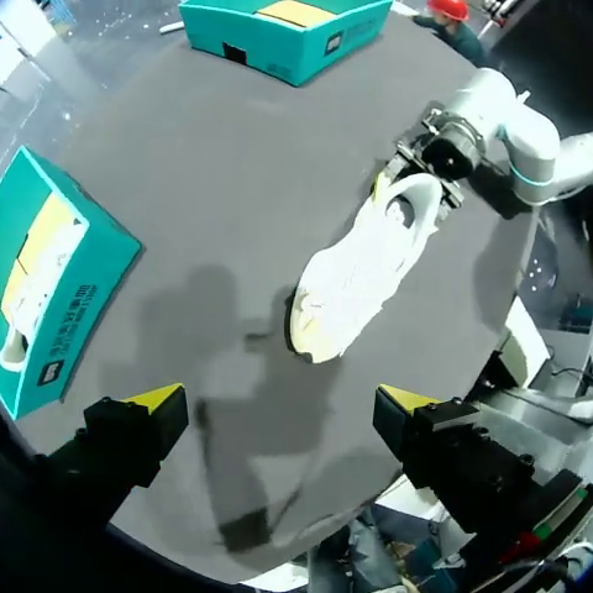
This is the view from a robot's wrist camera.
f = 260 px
Prompt: Tell me the width of the white shoe located at (349, 278) in the real world. (Unit: inches) Round it.
Response: 4 inches

